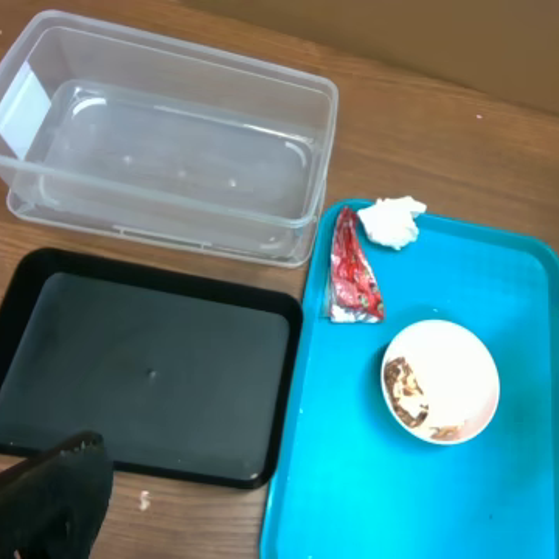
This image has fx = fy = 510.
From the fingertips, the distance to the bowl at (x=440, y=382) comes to 17.2 inches.
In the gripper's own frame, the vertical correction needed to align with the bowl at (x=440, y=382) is 9.8 inches down.
